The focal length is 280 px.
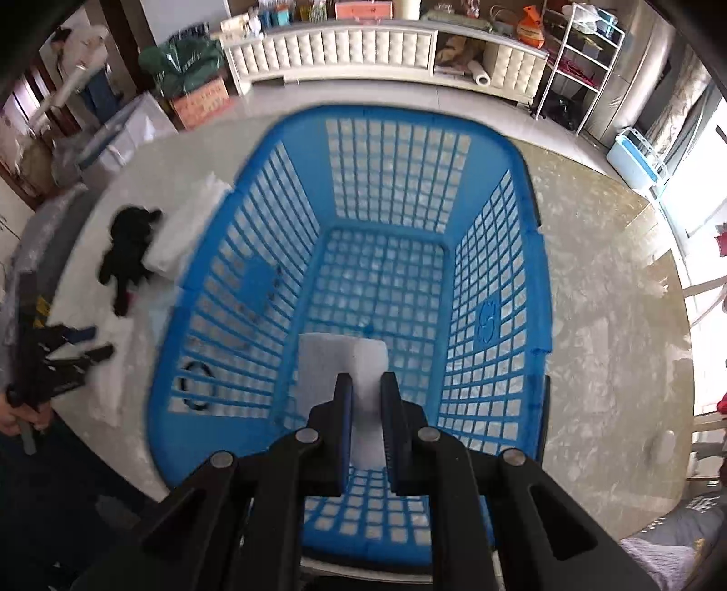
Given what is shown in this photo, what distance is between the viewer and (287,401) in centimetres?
19.8

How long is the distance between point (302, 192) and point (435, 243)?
0.122 meters

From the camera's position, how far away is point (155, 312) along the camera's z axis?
0.237 m

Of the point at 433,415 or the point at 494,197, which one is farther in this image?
the point at 433,415

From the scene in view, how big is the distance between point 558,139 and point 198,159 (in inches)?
61.06

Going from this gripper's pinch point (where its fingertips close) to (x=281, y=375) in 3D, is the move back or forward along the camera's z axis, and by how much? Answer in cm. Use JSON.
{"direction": "forward", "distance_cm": 6.9}

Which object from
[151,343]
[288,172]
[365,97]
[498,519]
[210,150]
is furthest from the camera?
[365,97]

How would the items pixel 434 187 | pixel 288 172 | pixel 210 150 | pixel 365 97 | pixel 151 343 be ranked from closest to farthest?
pixel 288 172 → pixel 434 187 → pixel 151 343 → pixel 210 150 → pixel 365 97

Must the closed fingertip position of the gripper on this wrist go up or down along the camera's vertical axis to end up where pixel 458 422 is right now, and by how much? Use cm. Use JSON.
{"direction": "down", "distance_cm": 4.2}

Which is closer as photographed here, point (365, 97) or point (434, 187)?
point (434, 187)

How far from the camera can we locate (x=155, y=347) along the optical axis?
0.732 ft

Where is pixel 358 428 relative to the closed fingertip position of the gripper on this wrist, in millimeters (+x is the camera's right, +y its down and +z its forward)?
(-5, 15, -14)

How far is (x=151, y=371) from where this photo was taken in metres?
0.215

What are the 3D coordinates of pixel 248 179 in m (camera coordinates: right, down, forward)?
(-0.062, -0.069, 0.126)

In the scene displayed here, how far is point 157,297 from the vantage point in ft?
0.798

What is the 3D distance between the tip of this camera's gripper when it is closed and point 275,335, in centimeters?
9.1

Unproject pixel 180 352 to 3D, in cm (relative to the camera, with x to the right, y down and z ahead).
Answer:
(-7.7, 1.7, 9.5)

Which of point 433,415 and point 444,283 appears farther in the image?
point 444,283

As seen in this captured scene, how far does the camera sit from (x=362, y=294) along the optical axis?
0.233 m

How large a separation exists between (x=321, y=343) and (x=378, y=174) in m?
0.121

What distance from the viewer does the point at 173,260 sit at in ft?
0.694

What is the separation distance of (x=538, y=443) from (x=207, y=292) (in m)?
0.164

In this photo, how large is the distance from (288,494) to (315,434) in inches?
0.96

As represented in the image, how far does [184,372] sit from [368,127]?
16.6 cm

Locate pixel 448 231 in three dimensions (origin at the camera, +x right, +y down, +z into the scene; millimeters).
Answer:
(68, -65, 215)

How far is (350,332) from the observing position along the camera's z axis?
0.222 meters

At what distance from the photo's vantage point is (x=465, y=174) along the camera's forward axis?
0.531 feet
